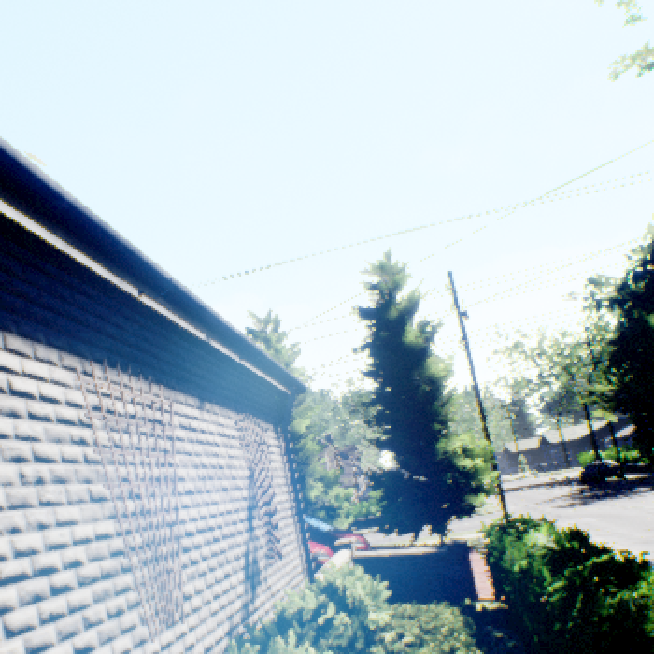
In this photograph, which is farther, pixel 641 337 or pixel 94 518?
pixel 641 337

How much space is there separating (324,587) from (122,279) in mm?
4700

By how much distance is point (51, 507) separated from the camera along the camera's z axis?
291 centimetres

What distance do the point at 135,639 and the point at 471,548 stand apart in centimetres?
2126

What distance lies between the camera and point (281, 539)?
7626mm

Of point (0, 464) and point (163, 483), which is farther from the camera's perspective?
point (163, 483)

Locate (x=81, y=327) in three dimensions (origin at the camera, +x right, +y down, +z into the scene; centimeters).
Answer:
(-162, 1, 379)

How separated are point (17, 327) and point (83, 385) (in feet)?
2.01

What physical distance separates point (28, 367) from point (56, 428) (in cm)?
38

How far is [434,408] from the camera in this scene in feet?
78.5

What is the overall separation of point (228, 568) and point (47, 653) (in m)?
2.94

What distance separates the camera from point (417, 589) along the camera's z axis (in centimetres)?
1321

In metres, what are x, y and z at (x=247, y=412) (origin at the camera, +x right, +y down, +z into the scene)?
(-1.04, 1.11, 7.52)

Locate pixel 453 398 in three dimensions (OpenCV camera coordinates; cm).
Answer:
(502, 313, 2546)

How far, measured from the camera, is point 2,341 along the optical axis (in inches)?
115

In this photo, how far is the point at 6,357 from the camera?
2.90 m

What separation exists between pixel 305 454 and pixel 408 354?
5.83 m

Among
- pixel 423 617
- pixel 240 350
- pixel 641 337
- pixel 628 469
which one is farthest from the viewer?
pixel 628 469

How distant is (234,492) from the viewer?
613 cm

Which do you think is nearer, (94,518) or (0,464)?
(0,464)

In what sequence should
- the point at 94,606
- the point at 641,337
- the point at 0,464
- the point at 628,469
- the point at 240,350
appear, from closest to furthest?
the point at 0,464
the point at 94,606
the point at 240,350
the point at 641,337
the point at 628,469

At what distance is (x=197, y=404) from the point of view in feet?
18.6

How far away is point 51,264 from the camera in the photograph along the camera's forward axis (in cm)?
362
